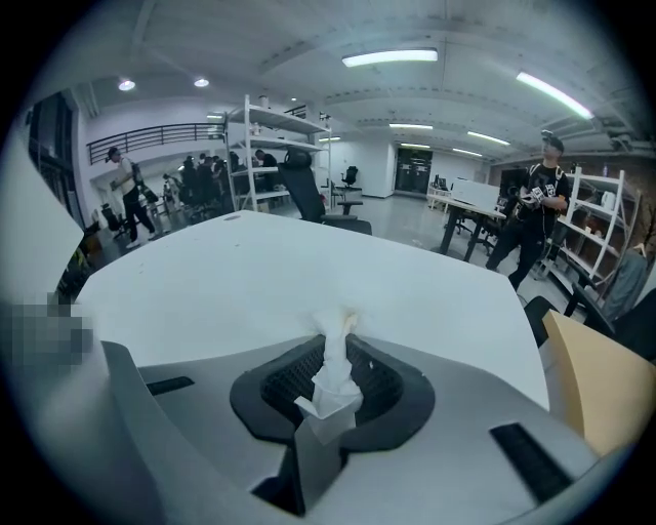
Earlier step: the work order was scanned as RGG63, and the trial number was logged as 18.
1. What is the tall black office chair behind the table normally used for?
It is used for sitting on, usually at a desk.
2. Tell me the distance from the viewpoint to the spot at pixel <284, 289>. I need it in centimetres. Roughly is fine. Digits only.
17
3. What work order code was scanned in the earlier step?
RGG63
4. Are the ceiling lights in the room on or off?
They are on
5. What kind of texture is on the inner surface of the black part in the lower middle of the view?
A fine grid-like texture
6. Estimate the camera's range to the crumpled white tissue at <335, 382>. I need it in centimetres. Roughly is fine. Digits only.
9
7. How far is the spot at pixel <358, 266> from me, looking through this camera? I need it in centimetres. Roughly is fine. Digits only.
21
